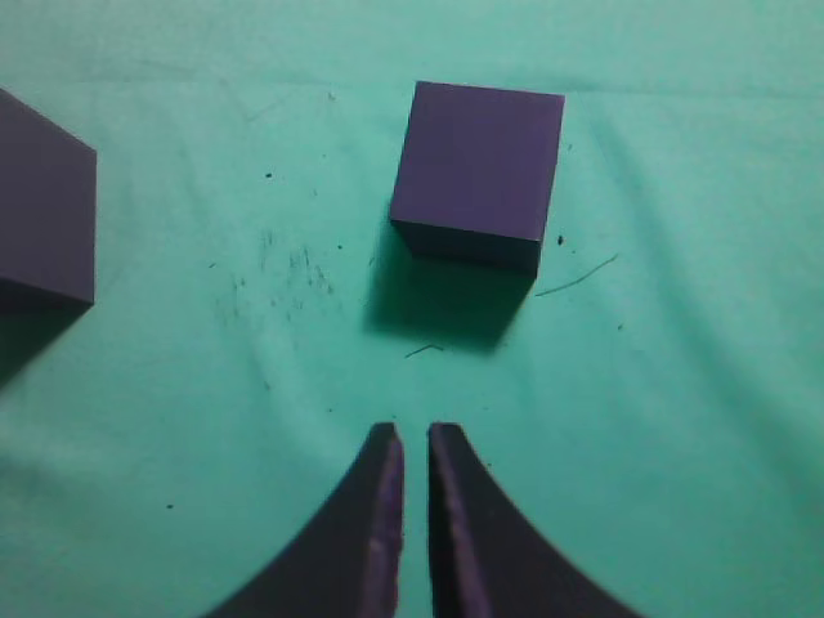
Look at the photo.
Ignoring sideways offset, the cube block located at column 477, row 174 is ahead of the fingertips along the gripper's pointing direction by 12.8 cm.
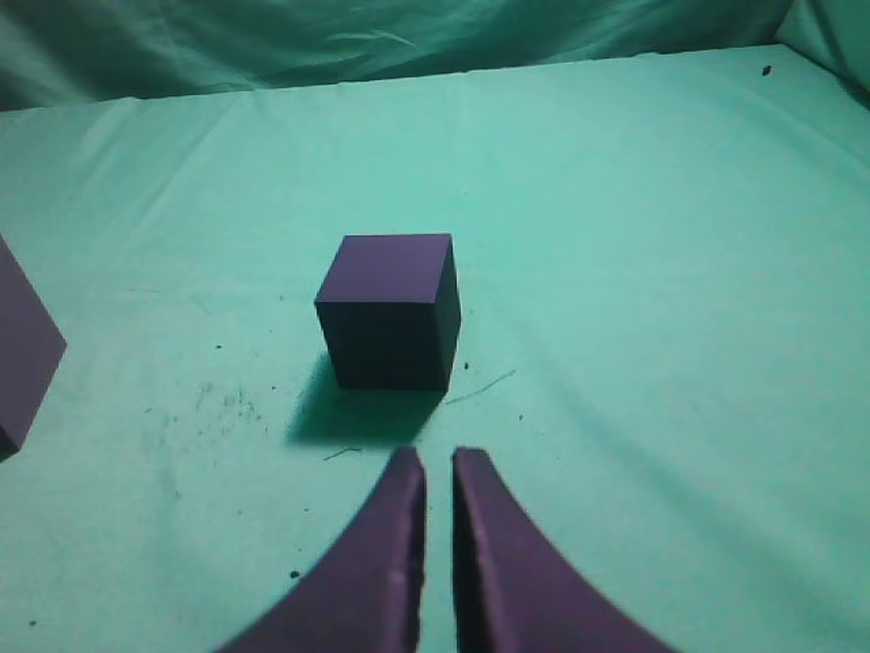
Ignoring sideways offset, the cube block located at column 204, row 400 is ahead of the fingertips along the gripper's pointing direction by 18.7 cm.
